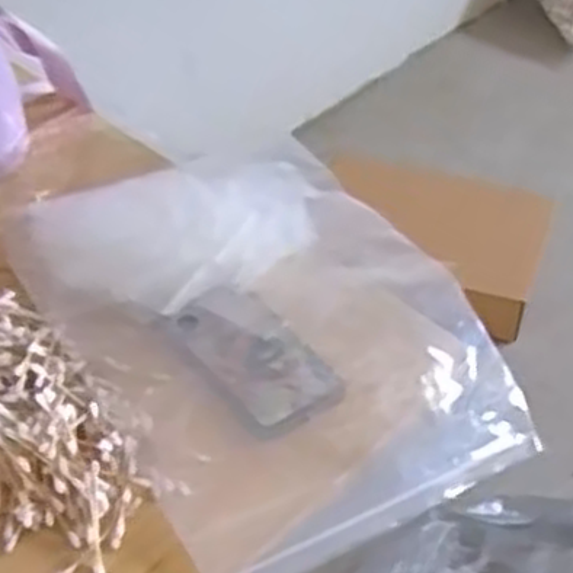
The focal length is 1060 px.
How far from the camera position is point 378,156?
1707mm

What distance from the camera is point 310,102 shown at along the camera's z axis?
1.747m

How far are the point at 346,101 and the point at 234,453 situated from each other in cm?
118.7

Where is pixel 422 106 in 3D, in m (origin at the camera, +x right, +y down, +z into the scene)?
(0.233, -0.305, 1.807)

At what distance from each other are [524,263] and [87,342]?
0.823 metres

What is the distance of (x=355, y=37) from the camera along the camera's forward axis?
179.5 cm

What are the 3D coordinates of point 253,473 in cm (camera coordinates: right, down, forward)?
(-2.1, 12.4, 70.1)

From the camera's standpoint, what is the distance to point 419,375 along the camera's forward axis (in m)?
0.766

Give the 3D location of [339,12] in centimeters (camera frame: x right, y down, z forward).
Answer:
(8.8, -44.1, 173.9)

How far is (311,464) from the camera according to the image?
2.318 feet

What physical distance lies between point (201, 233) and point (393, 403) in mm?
201

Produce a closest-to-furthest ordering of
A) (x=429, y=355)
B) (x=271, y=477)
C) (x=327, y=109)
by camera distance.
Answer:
(x=271, y=477) < (x=429, y=355) < (x=327, y=109)

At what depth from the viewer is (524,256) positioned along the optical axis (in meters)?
1.454

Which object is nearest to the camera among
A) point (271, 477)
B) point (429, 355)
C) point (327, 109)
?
point (271, 477)

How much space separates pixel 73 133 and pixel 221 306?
25.8 cm

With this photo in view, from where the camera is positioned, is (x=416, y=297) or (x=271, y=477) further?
(x=416, y=297)

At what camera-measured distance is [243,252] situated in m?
0.822

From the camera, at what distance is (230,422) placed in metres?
0.726

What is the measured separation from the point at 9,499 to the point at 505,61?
1.479m

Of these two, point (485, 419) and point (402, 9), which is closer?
point (485, 419)

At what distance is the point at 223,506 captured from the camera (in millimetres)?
683

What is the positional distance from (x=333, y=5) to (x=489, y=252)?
522mm
